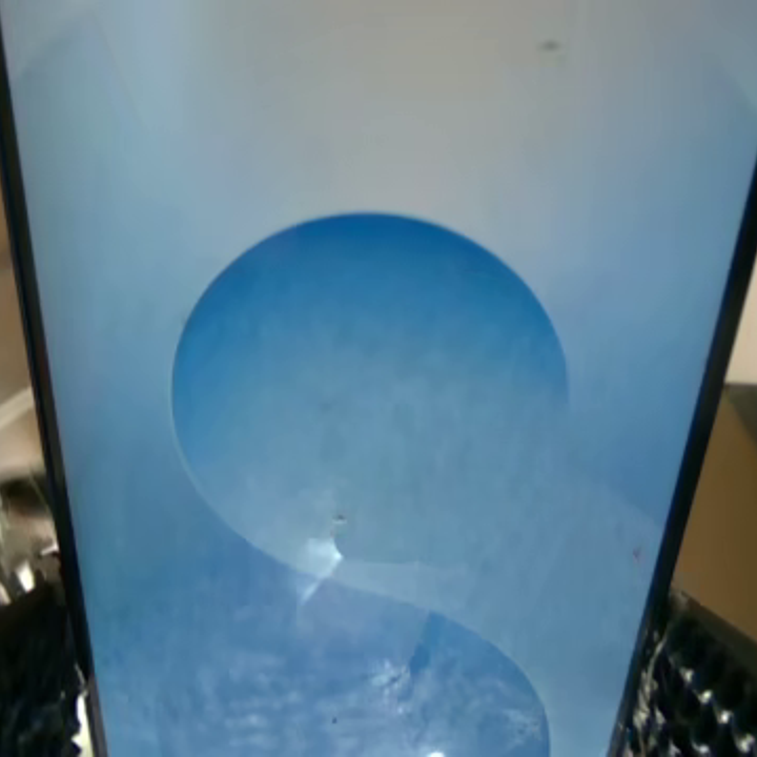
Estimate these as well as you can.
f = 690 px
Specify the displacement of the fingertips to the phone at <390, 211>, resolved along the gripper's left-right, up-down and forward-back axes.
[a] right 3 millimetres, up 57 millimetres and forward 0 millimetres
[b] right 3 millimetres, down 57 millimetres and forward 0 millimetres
[a]
